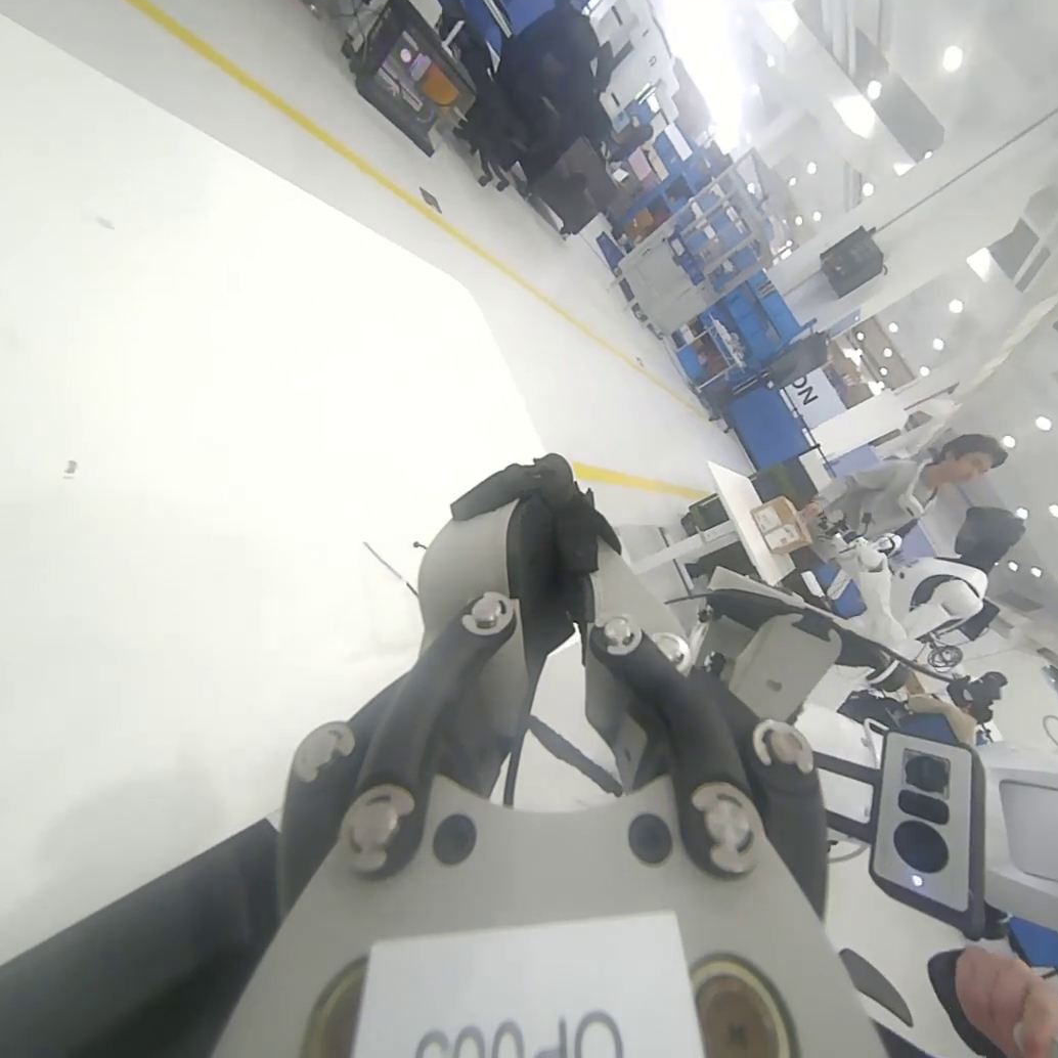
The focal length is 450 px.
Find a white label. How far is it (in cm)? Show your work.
Position in the image: (601, 988)
Endpoints: (365, 985), (690, 985)
Size in the image = 690 − 365 = 325 px
True size ≈ 3.3 cm
Distance from the camera = focal length × true size ÷ size in the image = 450 × 3.3 ÷ 325 = 4.6 cm
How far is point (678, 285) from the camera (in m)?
4.848
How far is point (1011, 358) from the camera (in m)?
5.343
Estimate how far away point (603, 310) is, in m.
4.197
